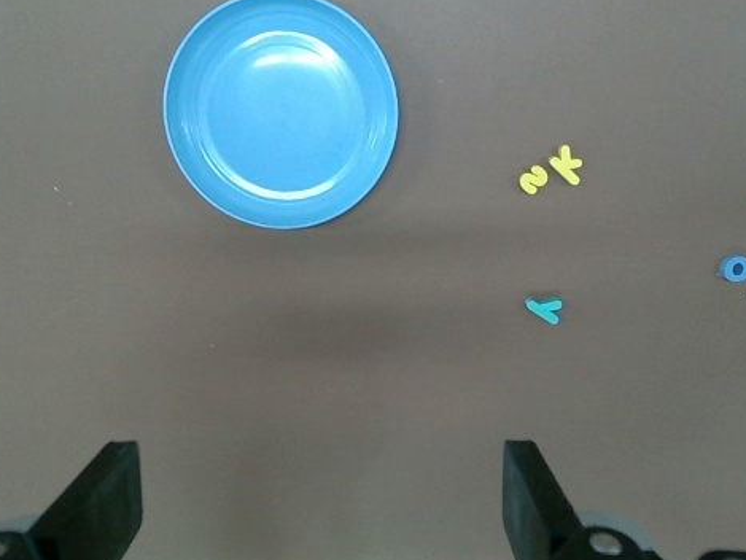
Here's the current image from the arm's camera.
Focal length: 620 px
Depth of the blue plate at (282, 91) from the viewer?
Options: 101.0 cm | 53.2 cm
53.2 cm
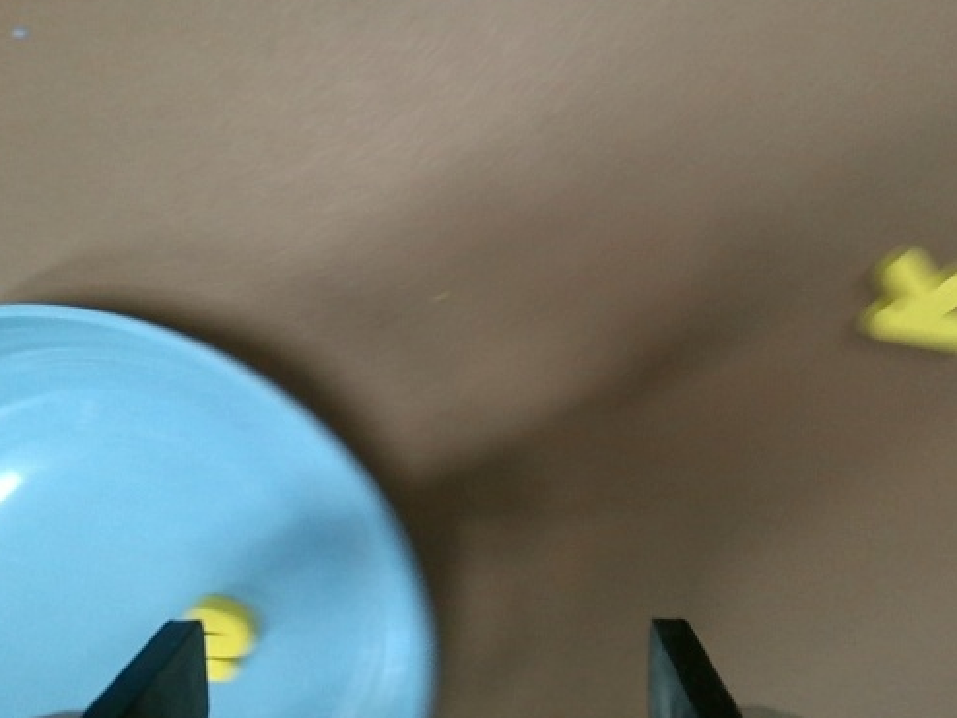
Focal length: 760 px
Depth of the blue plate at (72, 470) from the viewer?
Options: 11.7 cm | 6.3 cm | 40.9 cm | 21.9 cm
21.9 cm
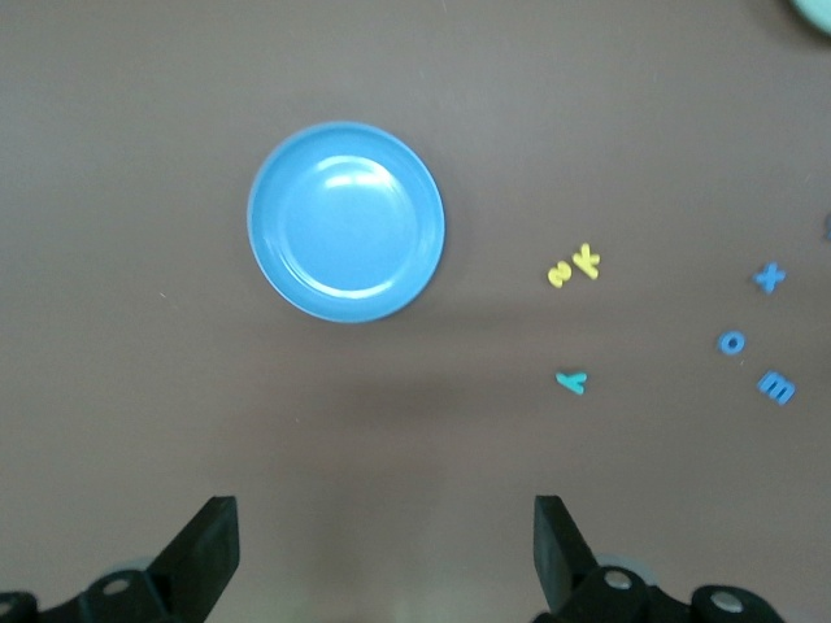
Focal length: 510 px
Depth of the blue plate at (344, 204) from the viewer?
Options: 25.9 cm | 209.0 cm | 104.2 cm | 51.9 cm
51.9 cm
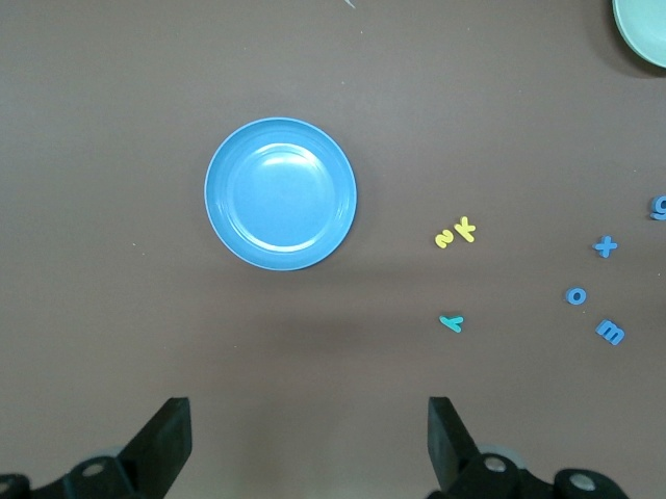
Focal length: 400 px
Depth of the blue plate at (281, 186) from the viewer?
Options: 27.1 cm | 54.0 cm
54.0 cm
